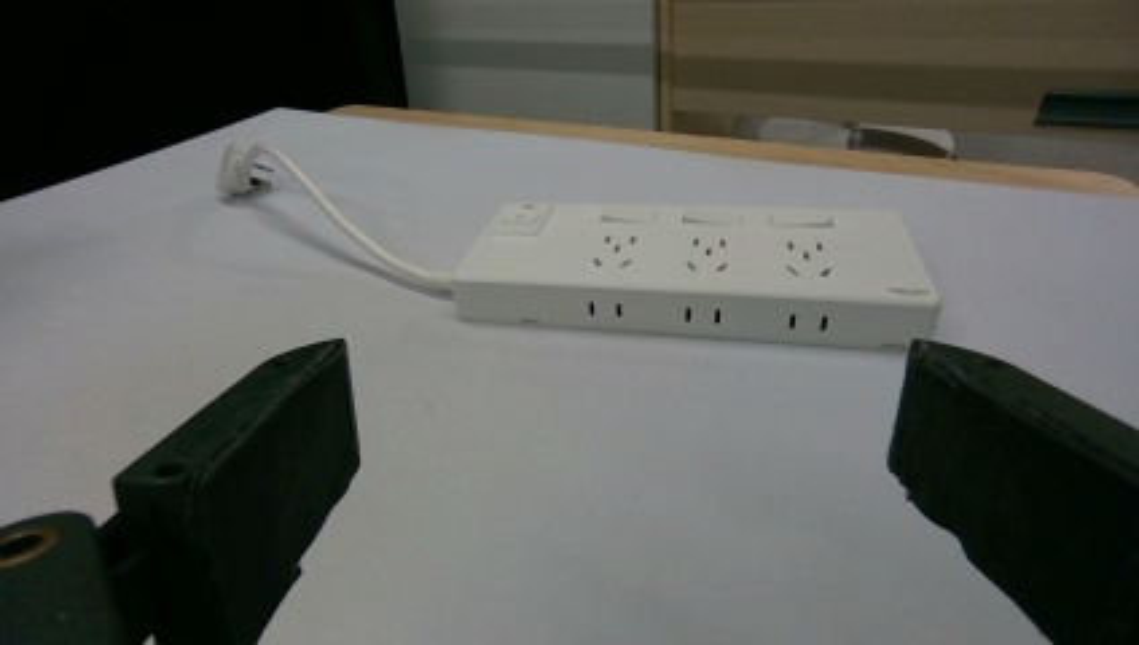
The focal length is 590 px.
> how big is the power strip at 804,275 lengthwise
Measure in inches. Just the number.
8
